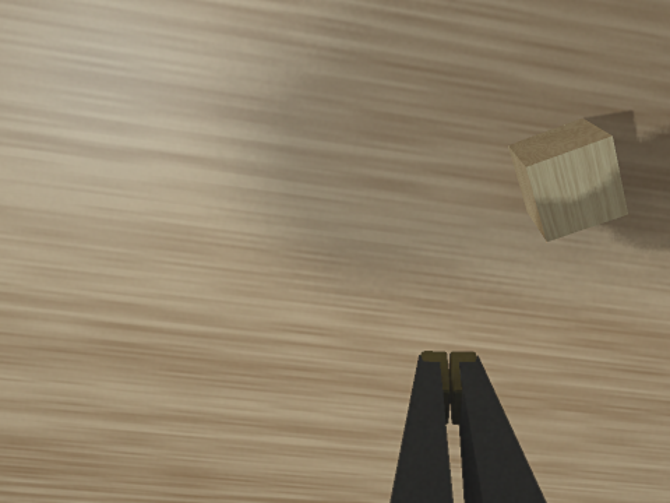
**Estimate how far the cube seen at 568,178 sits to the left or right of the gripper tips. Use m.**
From here, 0.054 meters to the right.

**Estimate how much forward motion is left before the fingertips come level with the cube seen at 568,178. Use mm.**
Roughly 86 millimeters.

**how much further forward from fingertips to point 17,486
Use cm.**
Point 17,486 is 10.3 centimeters ahead.

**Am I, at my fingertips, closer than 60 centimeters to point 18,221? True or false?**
True

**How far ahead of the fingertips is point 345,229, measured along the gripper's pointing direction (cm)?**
11.7 centimeters.

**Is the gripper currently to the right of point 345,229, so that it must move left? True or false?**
True

